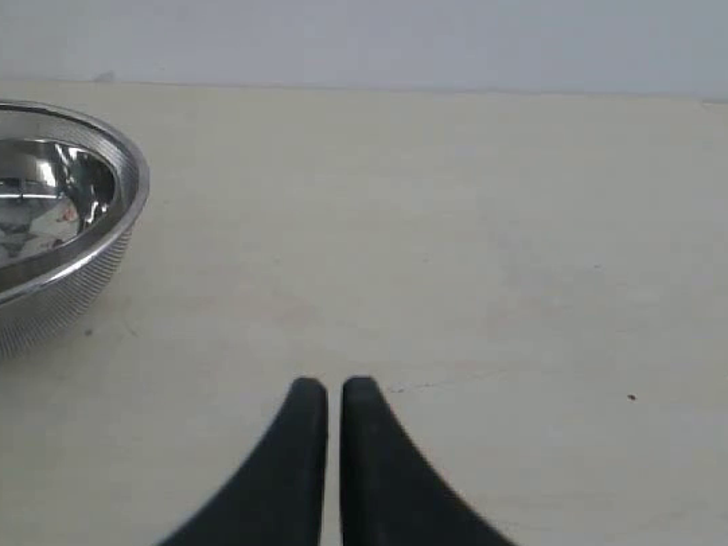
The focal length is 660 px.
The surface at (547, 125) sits 621 millimeters from the camera.
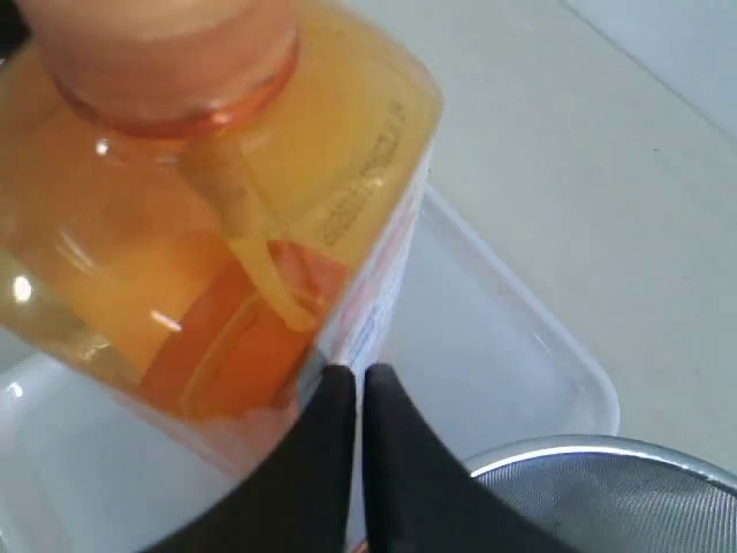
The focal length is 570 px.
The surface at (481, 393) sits 283 millimeters from the camera.
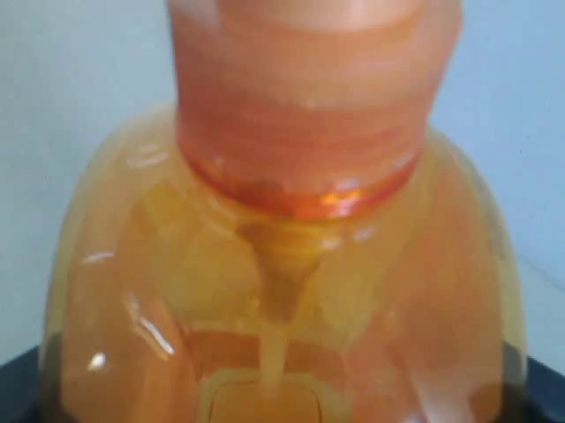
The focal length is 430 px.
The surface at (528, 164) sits 380 millimeters from the camera.
